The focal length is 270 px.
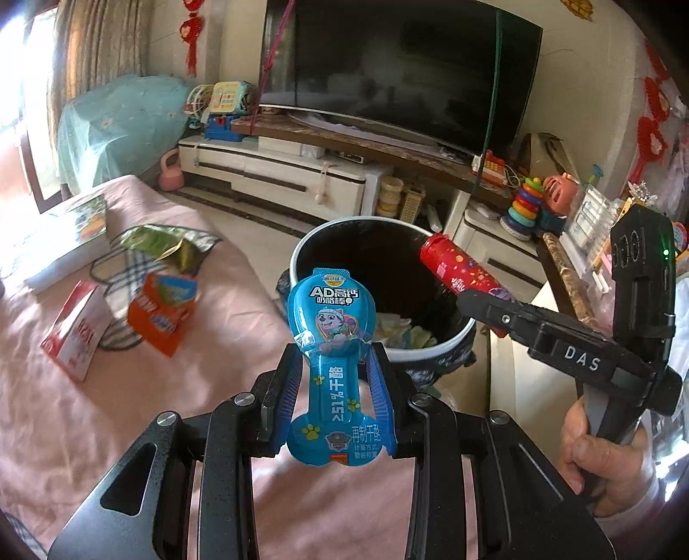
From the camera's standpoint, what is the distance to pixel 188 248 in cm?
24.8

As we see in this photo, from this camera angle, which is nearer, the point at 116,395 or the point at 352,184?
the point at 116,395

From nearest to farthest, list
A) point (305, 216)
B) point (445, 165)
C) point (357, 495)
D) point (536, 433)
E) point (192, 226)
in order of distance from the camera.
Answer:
point (357, 495) → point (192, 226) → point (536, 433) → point (445, 165) → point (305, 216)

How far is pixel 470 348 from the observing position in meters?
0.226

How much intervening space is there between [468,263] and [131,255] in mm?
361

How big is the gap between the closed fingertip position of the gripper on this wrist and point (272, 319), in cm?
10.4

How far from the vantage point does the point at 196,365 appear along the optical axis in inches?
7.49

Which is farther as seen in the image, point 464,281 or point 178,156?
point 178,156

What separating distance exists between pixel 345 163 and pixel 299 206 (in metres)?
0.282

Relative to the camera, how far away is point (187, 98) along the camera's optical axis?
1118 millimetres

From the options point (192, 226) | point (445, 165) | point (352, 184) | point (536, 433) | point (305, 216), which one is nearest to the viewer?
point (192, 226)

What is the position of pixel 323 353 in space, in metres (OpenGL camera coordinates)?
(-0.003, -0.030, -0.110)

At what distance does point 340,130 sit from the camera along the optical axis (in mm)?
956

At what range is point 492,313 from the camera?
0.136 m

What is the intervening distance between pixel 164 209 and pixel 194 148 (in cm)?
115.4

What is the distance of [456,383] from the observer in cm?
68.8

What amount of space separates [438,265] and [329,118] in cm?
116.0

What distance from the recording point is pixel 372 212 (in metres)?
1.058

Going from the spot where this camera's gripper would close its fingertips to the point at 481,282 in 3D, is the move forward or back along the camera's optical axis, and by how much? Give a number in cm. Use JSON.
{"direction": "forward", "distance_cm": 2.6}

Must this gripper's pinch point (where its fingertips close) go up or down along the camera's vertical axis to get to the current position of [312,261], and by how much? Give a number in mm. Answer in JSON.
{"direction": "up", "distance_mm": 59}

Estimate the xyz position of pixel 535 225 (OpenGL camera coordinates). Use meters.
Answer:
(0.765, 0.214, -0.761)

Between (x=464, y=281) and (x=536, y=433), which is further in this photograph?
(x=536, y=433)

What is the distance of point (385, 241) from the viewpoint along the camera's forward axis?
0.348 meters

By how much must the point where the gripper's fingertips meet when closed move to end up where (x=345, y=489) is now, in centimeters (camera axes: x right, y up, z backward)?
(1.0, -10.2, -0.6)

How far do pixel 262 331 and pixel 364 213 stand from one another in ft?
3.060

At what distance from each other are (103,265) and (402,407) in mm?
365

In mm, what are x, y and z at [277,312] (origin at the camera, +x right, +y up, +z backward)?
(-49, -26, -235)
